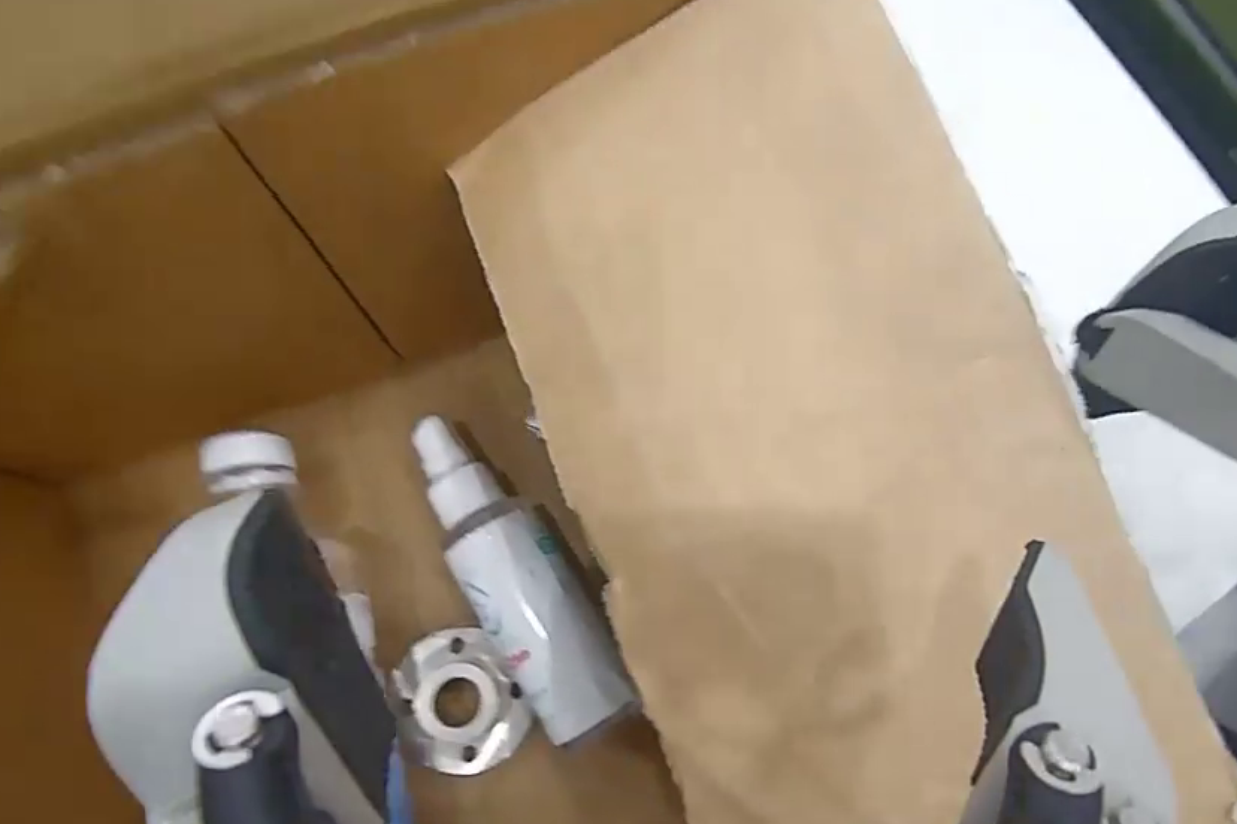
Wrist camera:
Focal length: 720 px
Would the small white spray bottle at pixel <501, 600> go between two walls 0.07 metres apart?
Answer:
Yep
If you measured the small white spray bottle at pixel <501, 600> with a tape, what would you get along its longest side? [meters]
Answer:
0.136
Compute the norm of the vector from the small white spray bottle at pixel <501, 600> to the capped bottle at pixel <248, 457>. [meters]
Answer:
0.103
